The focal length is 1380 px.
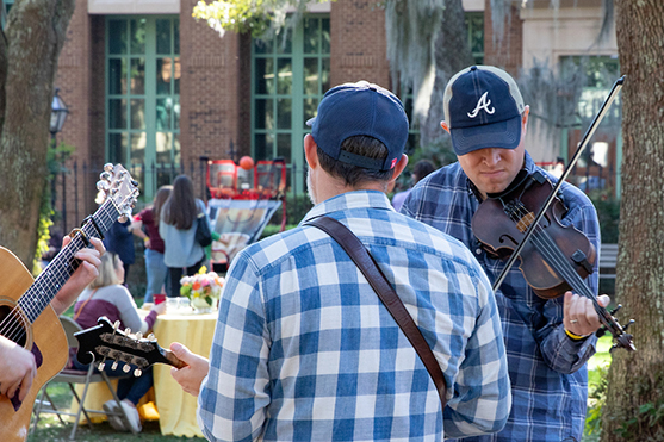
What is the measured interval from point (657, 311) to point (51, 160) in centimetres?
1662

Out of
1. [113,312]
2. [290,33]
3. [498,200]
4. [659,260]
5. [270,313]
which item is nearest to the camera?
[270,313]

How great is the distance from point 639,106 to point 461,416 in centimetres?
432

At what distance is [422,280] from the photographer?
2775mm

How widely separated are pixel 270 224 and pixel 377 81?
5190mm

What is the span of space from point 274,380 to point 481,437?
93cm

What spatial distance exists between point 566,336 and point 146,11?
25.2 metres

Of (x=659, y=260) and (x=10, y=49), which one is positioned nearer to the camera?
(x=659, y=260)

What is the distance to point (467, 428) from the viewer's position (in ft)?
9.83

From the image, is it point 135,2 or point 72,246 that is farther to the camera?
point 135,2

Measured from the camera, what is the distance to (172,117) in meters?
28.5

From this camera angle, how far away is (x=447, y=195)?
3.83 metres

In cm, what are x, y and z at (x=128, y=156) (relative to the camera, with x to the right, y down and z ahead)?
(-413, -130, 2844)

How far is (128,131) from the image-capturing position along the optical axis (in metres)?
28.7

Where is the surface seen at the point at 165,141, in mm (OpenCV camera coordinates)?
(-3395, -1625, 28512)

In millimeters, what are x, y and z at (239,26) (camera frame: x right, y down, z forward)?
(-1141, -2401, 17248)

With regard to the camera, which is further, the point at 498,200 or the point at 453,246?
the point at 498,200

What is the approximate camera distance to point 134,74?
93.7 ft

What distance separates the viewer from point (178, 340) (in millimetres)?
9696

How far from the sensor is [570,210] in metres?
3.75

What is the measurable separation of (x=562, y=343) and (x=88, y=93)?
25.4 meters

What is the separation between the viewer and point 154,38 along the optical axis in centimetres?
2846

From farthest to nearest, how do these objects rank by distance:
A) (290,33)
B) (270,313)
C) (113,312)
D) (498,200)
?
(290,33) → (113,312) → (498,200) → (270,313)
